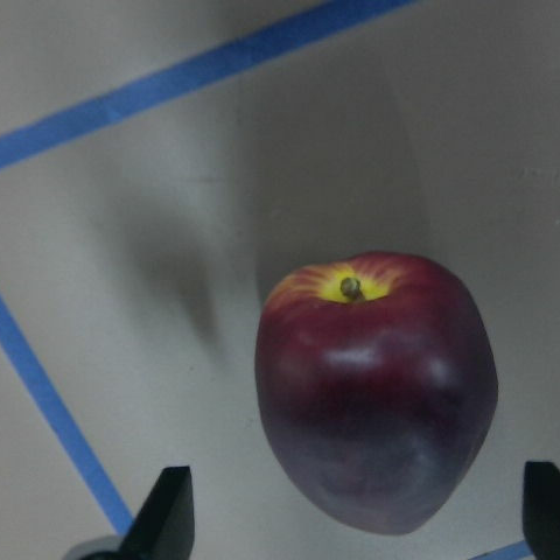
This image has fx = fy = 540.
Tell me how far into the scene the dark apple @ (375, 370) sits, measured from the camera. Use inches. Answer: Roughly 6.1 inches.
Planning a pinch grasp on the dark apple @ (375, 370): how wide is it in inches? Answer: Roughly 3.2 inches.
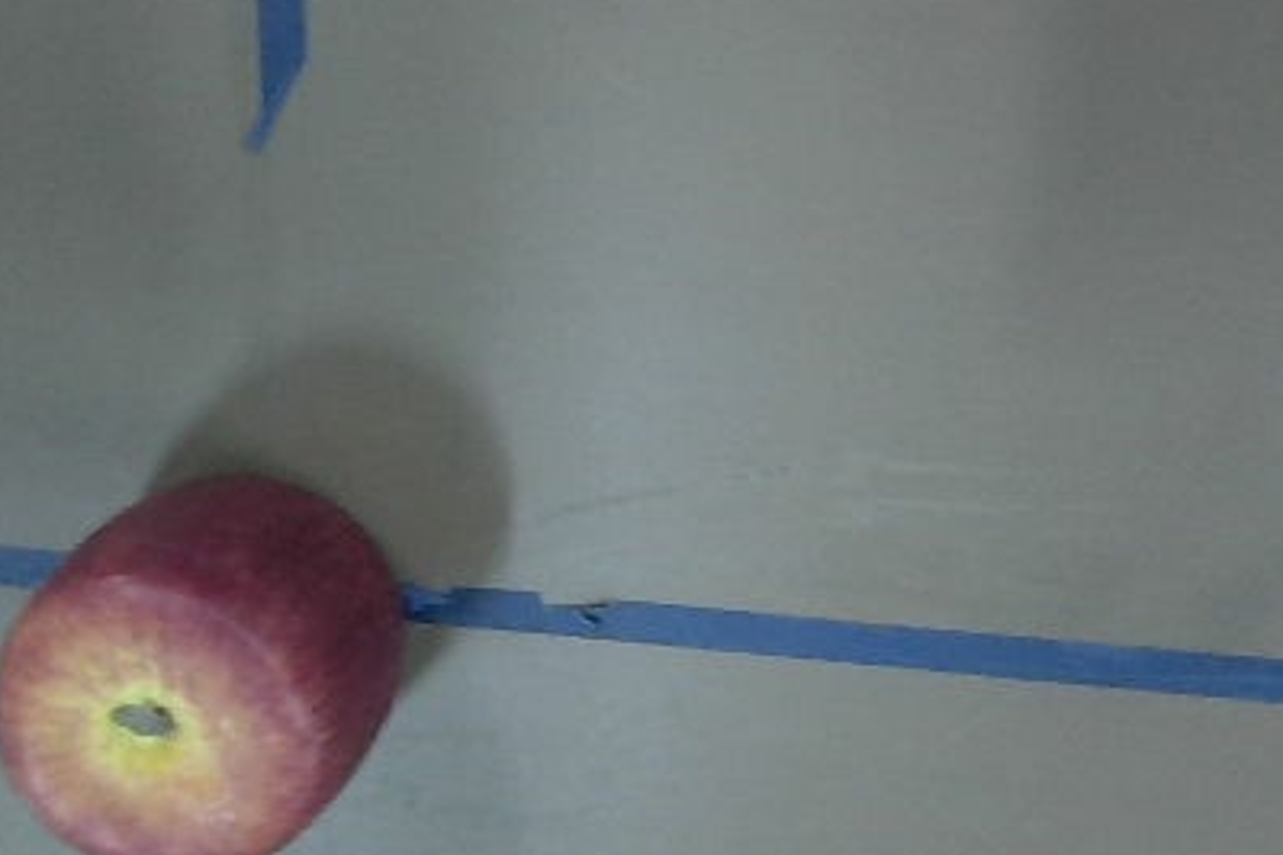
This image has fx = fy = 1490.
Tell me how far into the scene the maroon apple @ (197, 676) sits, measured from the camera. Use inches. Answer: Roughly 10.8 inches.
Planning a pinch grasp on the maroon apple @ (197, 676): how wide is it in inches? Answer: Roughly 3.2 inches.
